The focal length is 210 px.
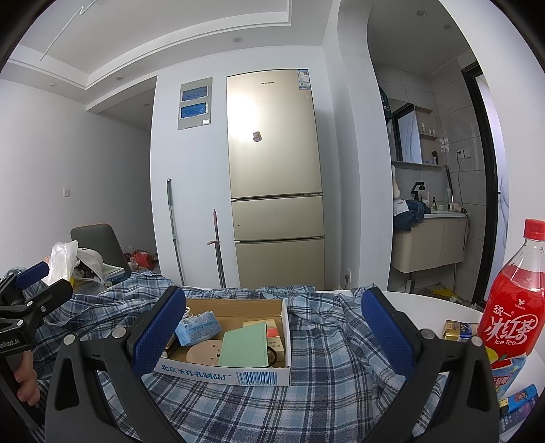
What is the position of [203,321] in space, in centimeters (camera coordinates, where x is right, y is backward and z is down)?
(-11.4, -30.9, 15.5)

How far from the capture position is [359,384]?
0.190m

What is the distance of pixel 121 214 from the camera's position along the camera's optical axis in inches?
103.47

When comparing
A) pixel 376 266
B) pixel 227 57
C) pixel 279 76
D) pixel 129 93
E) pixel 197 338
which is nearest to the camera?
pixel 197 338

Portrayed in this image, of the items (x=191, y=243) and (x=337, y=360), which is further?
(x=191, y=243)

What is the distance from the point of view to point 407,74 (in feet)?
4.520

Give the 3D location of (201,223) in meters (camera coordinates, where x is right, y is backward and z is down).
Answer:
(-0.613, -1.742, -0.036)

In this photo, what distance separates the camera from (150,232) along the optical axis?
10.866 feet

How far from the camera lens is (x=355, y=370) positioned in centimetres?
21.8

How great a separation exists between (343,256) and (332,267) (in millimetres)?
165

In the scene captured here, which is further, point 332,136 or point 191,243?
point 191,243

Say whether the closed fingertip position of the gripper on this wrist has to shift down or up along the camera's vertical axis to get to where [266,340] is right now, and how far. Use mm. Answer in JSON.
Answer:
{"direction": "down", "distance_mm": 124}

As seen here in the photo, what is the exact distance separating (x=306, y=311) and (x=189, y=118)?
1.870 metres

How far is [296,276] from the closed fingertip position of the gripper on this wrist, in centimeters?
114.0

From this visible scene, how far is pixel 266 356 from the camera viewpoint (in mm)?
231

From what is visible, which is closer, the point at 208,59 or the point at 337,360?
the point at 337,360

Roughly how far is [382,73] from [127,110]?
3276 millimetres

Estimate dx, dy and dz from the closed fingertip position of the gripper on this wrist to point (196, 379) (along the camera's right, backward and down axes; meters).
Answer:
(-0.103, -0.083, 0.168)

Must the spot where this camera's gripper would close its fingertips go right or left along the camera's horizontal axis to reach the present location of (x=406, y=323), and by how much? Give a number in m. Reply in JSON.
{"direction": "right", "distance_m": 0.054}

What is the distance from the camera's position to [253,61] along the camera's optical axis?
58.71 inches

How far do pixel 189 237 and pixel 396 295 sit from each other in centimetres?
170.6

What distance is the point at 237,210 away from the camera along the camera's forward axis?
1.199m

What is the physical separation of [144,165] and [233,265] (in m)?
2.776

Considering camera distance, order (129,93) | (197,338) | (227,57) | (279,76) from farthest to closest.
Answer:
(129,93)
(227,57)
(279,76)
(197,338)

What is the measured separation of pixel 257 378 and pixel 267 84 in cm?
136.3

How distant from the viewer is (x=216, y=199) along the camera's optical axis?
1.701 metres

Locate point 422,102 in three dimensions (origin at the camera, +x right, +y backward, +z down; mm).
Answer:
(1524, -1414, -1259)
